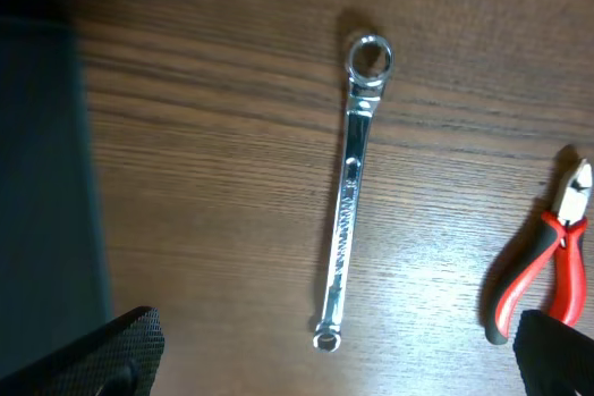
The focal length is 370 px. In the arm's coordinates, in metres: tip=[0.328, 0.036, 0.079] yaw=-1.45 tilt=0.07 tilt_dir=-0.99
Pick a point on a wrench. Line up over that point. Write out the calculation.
Wrench: at (365, 86)
Going straight down, the gripper lands at: (326, 192)
Gap right in the picture ≈ 0.017 m
Gap up in the picture ≈ 0.050 m
Picture right, in the arm's axes = (cos(yaw), sin(yaw)) = (cos(-1.45), sin(-1.45)) = (0.121, -0.993)
Picture up, in the arm's axes = (-sin(yaw), cos(yaw)) = (0.993, 0.121)
Move = gap right × picture right + gap up × picture up = 0.017 × (0.121, -0.993) + 0.050 × (0.993, 0.121) = (0.052, -0.011) m
New position = tip + move = (0.328, 0.036) + (0.052, -0.011) = (0.380, 0.025) m
Distance to move = √(0.052² + (-0.011)²) = 0.053 m
Lined up before the move (within 0.02 m)? 0.053 ≥ 0.02, so no
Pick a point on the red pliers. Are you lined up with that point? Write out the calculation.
Red pliers: at (559, 237)
Going straight down, the gripper lands at: (326, 192)
Gap right in the picture ≈ 0.114 m
Gap up in the picture ≈ -0.021 m
Picture right, in the arm's axes = (cos(yaw), sin(yaw)) = (cos(-1.45), sin(-1.45)) = (0.121, -0.993)
Picture up, in the arm's axes = (-sin(yaw), cos(yaw)) = (0.993, 0.121)
Move = gap right × picture right + gap up × picture up = 0.114 × (0.121, -0.993) + (-0.021) × (0.993, 0.121) = (-0.007, -0.116) m
New position = tip + move = (0.328, 0.036) + (-0.007, -0.116) = (0.321, -0.080) m
Distance to move = √((-0.007)² + (-0.116)²) = 0.116 m
Lined up (within 0.02 m)? 0.116 ≥ 0.02, so no
